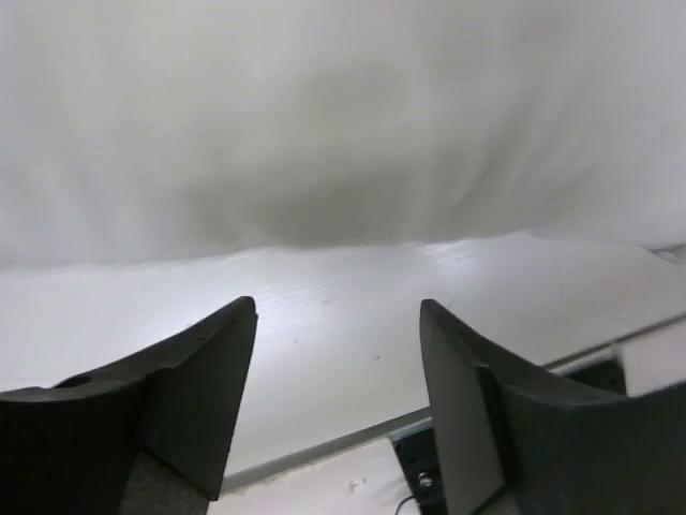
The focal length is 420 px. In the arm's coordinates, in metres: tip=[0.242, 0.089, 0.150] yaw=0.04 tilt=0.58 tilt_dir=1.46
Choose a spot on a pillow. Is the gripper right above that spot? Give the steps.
Pillow: pixel (322, 129)
Going straight down, the gripper lands at: (325, 220)
Error right in the picture ≈ -0.002 m
Error up in the picture ≈ 0.059 m
Picture right, in the arm's axes = (cos(yaw), sin(yaw)) = (cos(0.04), sin(0.04)) = (0.999, 0.040)
Picture up, in the arm's axes = (-sin(yaw), cos(yaw)) = (-0.040, 0.999)
Move = error right × picture right + error up × picture up = -0.002 × (0.999, 0.040) + 0.059 × (-0.040, 0.999) = (-0.004, 0.059) m
New position = tip + move = (0.242, 0.089) + (-0.004, 0.059) = (0.238, 0.148) m
Length of the move = √((-0.004)² + 0.059²) = 0.059 m
Lined up (within 0.02 m)? 0.059 ≥ 0.02, so no
